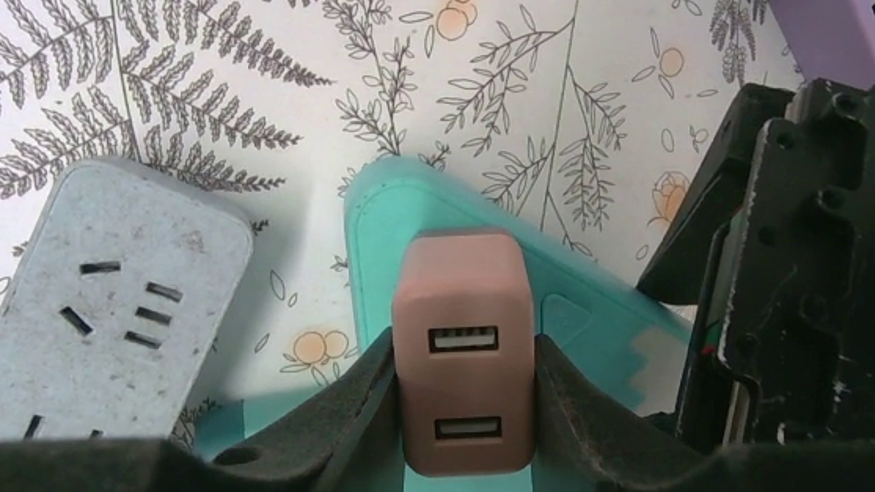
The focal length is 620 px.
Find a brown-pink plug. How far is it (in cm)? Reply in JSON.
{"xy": [462, 310], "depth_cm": 11.3}
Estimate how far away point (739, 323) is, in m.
0.096
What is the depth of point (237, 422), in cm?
17.5
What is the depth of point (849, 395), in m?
0.087
